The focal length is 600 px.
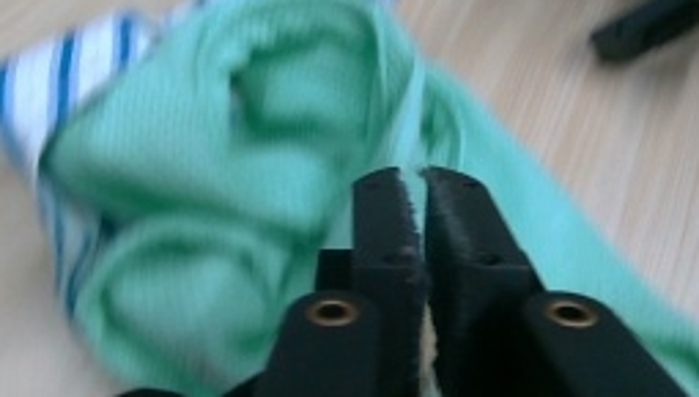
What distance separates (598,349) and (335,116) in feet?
0.353

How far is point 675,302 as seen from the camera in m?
0.192

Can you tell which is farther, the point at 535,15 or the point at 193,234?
the point at 535,15

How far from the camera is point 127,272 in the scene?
0.144 meters

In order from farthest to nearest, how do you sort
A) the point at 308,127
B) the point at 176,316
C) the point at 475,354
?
the point at 308,127 > the point at 176,316 > the point at 475,354

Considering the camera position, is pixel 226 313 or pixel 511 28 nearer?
pixel 226 313

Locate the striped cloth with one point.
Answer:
[37,91]

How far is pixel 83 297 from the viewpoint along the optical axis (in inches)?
5.90

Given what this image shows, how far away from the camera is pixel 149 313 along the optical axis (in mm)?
141

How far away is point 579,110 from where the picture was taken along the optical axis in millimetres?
229

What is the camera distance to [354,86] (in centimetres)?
15.9

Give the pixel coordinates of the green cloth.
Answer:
(234, 141)

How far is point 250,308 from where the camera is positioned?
14.6 centimetres

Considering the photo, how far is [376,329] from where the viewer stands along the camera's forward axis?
6.7 cm

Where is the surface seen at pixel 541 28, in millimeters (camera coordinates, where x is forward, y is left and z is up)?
(251, -82, 73)

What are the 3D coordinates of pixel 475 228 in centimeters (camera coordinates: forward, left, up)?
(8.3, -1.8, -0.4)

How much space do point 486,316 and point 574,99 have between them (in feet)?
0.594

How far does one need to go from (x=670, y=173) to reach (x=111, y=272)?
194 millimetres

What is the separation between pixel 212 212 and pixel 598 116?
0.159 metres
